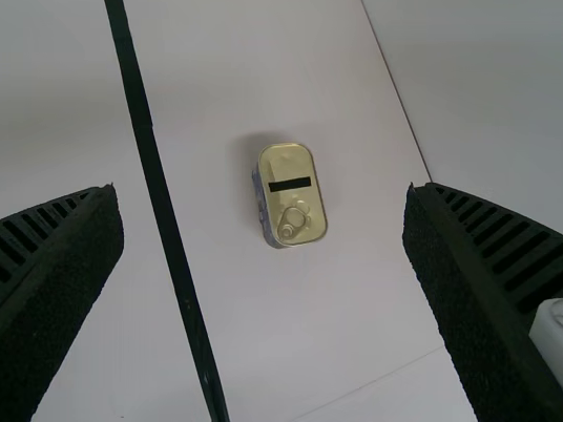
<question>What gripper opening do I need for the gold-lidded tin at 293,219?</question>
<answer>6.0 centimeters.</answer>
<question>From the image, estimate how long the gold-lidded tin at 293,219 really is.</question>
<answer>9.9 centimeters.</answer>
